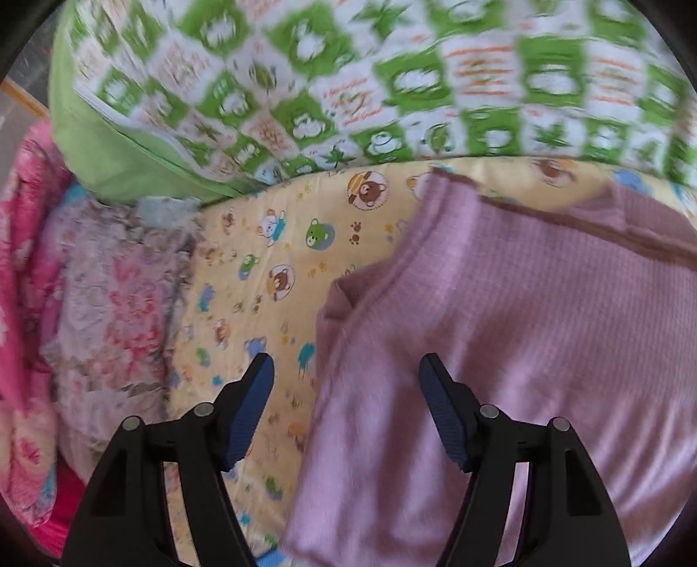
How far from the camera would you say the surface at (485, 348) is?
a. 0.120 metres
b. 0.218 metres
a
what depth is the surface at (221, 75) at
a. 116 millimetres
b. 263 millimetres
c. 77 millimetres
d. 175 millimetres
a
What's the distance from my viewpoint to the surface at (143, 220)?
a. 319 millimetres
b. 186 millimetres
a
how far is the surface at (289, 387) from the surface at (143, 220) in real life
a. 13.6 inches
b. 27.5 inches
a
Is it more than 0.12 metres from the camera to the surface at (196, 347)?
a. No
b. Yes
b
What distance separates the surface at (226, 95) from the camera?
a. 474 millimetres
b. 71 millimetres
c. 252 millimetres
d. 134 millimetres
d
